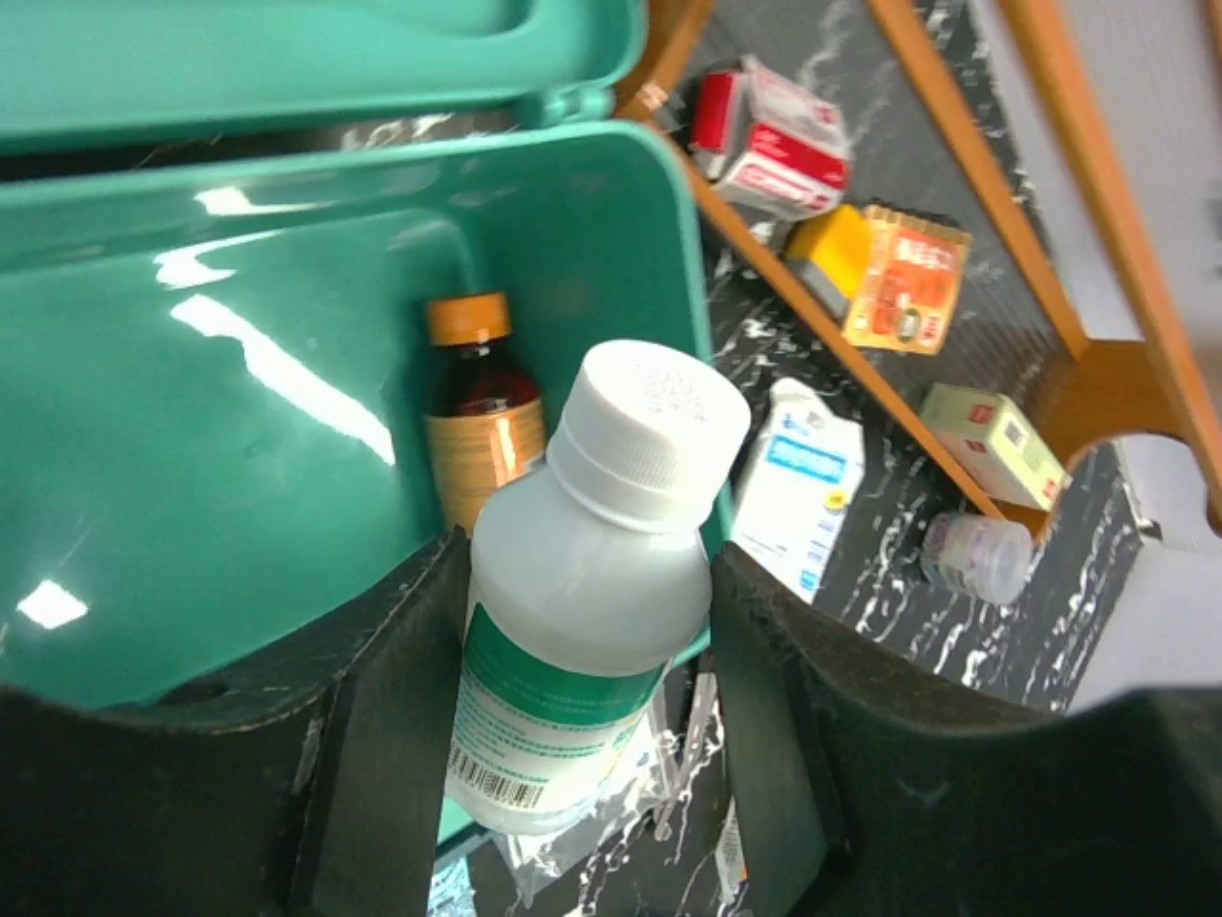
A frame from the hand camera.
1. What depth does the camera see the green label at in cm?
12.4
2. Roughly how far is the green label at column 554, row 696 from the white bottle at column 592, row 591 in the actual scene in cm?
1.9
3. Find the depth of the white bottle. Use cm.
12.2
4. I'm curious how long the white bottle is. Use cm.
9.8
